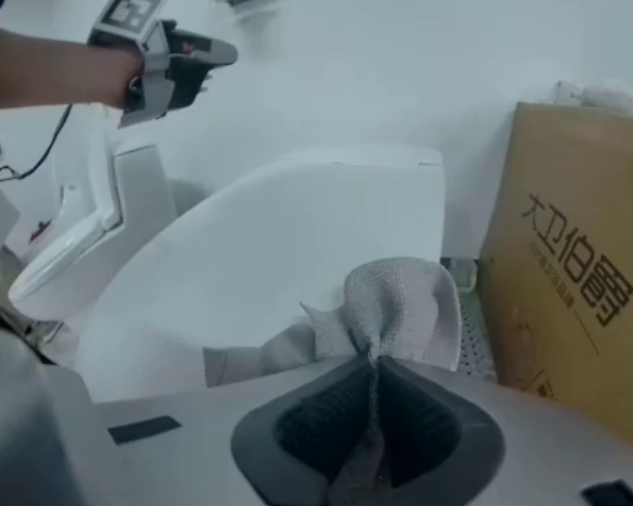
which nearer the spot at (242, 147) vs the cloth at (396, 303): the cloth at (396, 303)
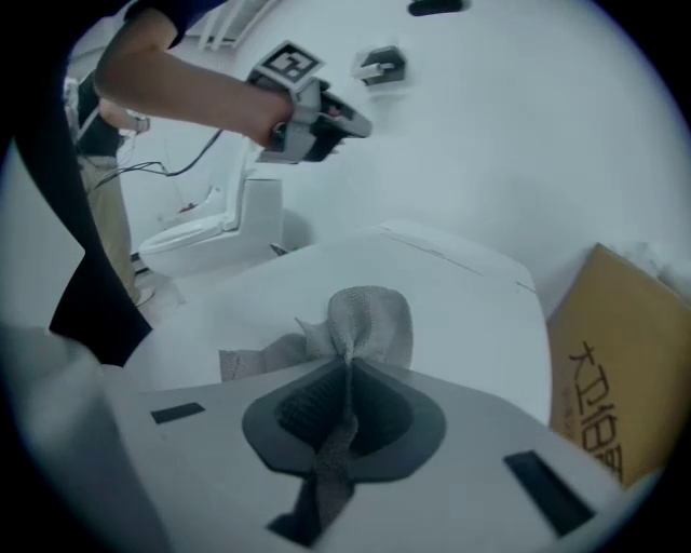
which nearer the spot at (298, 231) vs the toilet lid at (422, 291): the toilet lid at (422, 291)
